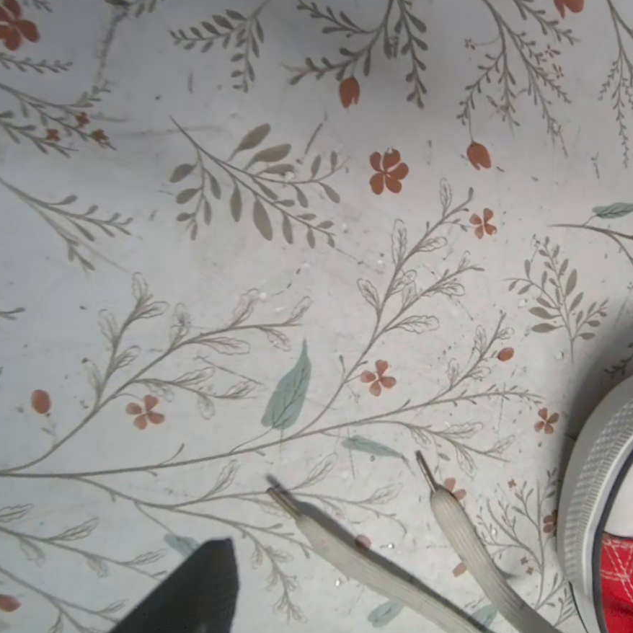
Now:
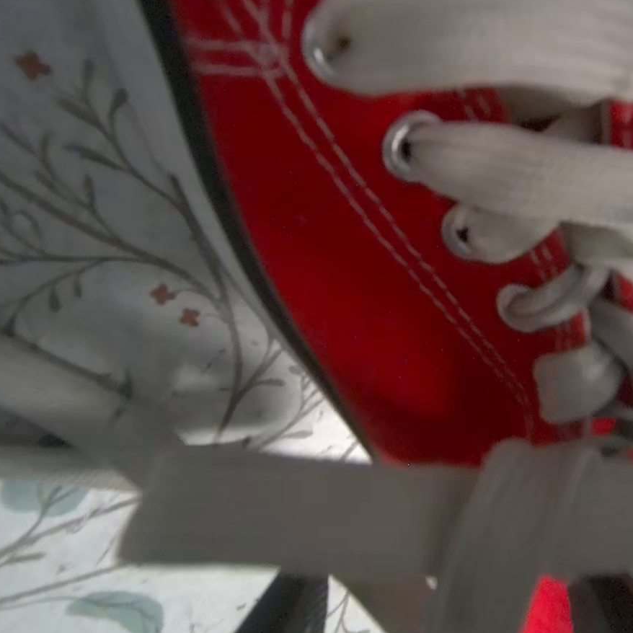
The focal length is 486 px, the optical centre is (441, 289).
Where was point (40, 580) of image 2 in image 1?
out of view
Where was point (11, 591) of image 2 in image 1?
out of view
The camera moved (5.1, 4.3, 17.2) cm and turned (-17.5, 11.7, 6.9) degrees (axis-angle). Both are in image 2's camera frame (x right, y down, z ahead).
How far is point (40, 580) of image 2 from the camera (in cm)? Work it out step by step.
Match in image 1: out of view, so can't triangulate
Depth ≈ 10.0 cm
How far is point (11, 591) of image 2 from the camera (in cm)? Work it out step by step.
Match in image 1: out of view, so can't triangulate
Depth ≈ 9.8 cm
